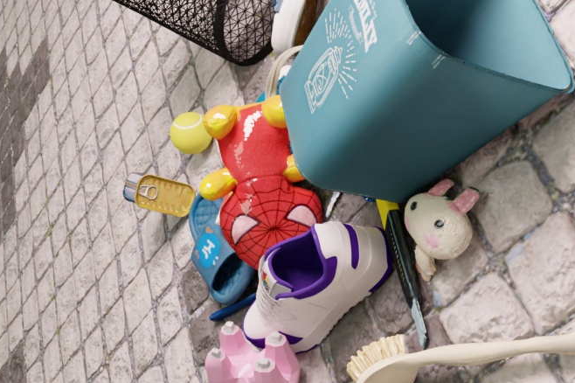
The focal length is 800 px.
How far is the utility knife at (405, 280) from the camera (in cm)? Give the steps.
Opposite edges: (384, 200), (426, 347)
Real size across the view ≈ 16.3 cm
Size in the image = √((426 - 384)² + (347 - 200)²) = 153 px
Depth = focal length · real size / size in the image = 800 · 16.3 / 153 = 85.2 cm
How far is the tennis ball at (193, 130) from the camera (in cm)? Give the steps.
Opposite edges: (191, 111), (191, 154)
Real size across the view ≈ 6.7 cm
Size in the image = 154 - 111 = 43 px
Depth = focal length · real size / size in the image = 800 · 6.7 / 43 = 124.7 cm
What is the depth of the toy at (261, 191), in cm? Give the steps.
Opposite edges: (220, 105), (276, 245)
Real size across the view ≈ 18.4 cm
Size in the image = √((276 - 220)² + (245 - 105)²) = 151 px
Depth = focal length · real size / size in the image = 800 · 18.4 / 151 = 97.5 cm
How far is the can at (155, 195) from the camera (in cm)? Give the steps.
Opposite edges: (124, 184), (192, 202)
Real size across the view ≈ 11.0 cm
Size in the image = √((192 - 124)² + (202 - 184)²) = 70 px
Depth = focal length · real size / size in the image = 800 · 11.0 / 70 = 125.7 cm
